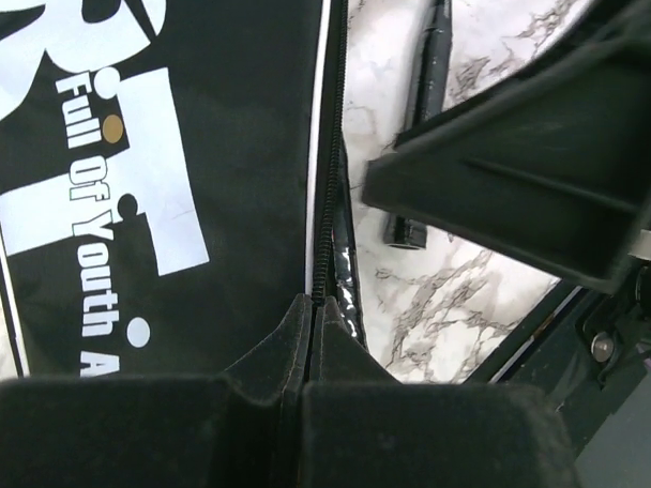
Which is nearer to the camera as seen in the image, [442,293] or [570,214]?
[570,214]

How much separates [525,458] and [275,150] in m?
0.174

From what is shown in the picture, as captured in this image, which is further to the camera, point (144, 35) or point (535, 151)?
point (144, 35)

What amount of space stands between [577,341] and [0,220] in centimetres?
46.4

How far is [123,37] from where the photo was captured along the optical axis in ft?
0.695

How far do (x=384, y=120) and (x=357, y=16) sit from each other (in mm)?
76

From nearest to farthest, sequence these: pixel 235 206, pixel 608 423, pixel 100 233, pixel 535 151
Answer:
pixel 535 151
pixel 235 206
pixel 100 233
pixel 608 423

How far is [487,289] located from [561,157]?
25.7cm

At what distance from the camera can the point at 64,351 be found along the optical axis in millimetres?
217

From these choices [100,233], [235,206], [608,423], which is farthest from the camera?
[608,423]

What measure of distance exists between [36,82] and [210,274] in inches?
5.55

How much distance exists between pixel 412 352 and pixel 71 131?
27.1cm

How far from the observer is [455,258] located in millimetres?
341

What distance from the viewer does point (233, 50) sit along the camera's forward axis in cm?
19.7

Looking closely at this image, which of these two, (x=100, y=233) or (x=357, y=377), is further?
(x=100, y=233)

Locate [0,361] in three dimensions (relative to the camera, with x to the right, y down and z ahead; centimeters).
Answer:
(-17.9, 6.5, 23.1)

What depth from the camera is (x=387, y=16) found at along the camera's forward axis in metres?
0.314

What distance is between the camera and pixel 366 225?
311 mm

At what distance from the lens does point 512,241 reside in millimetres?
127

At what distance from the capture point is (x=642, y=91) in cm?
10.4

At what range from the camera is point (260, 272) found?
0.189m

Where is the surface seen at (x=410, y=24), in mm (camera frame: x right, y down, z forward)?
(65, -169, 321)

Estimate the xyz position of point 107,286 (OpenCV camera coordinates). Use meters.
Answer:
(-0.110, 0.021, 0.213)
